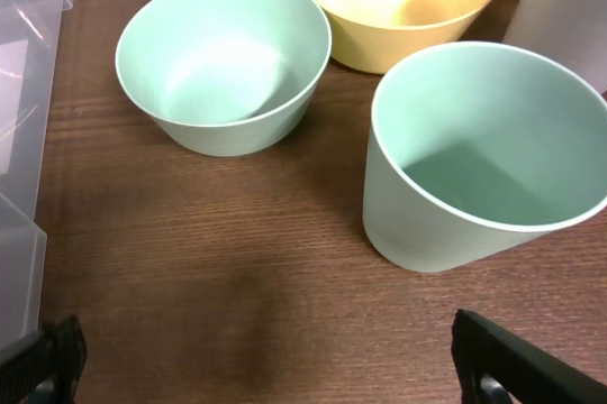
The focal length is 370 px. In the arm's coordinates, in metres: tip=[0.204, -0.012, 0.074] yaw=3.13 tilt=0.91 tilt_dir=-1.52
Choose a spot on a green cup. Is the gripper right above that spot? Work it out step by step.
Green cup: at (495, 149)
Spot straight below the gripper: (272, 358)
Gap right in the image ~ 0.102 m
Gap up in the image ~ 0.083 m
Image right, in the arm's axes = (cos(yaw), sin(yaw)) = (cos(3.13), sin(3.13)) = (-1.000, 0.012)
Image up, in the arm's axes = (-sin(yaw), cos(yaw)) = (-0.012, -1.000)
Move = gap right * image right + gap up * image up = 0.102 * (-1.000, 0.012) + 0.083 * (-0.012, -1.000) = (-0.103, -0.082) m
Target = tip + move = (0.204, -0.012) + (-0.103, -0.082) = (0.101, -0.094) m
Distance to move = sqrt((-0.103)**2 + (-0.082)**2) = 0.132 m
Lined up (within 0.02 m)? 0.132 >= 0.02, so no
